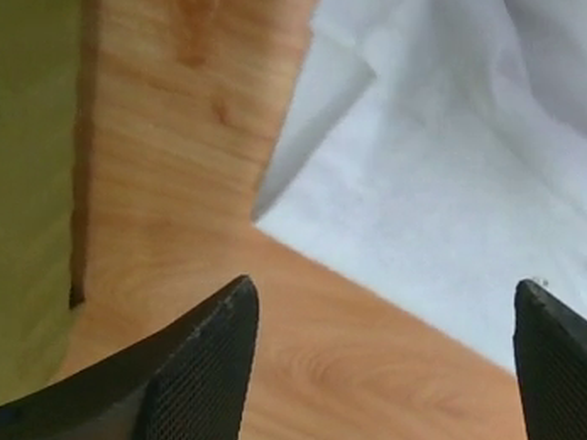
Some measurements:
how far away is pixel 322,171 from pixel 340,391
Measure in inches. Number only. 3.9
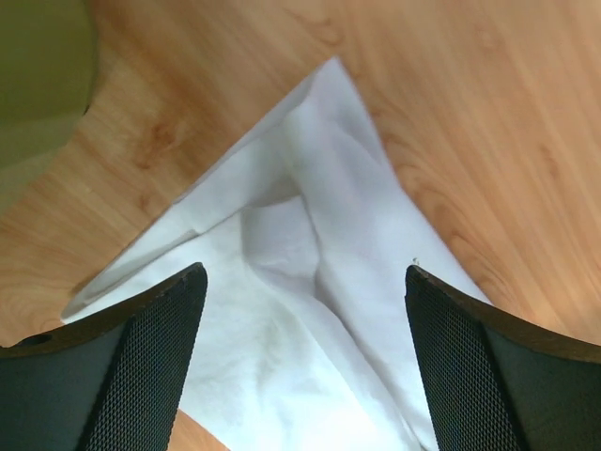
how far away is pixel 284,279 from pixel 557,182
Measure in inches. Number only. 6.7
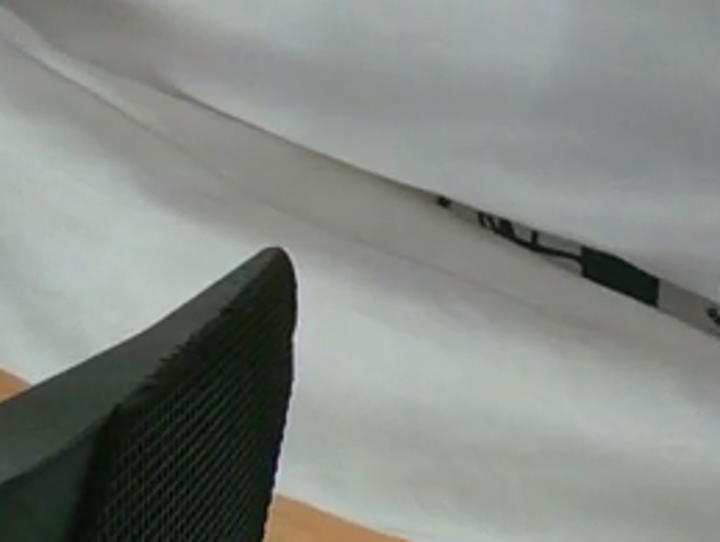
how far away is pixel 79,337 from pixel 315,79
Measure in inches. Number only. 4.5
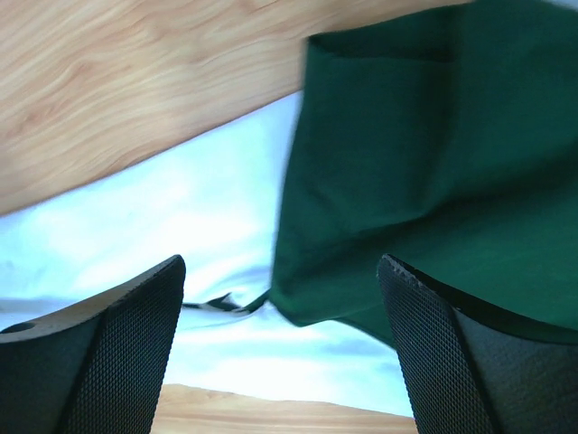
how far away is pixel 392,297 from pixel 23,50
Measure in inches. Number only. 10.1
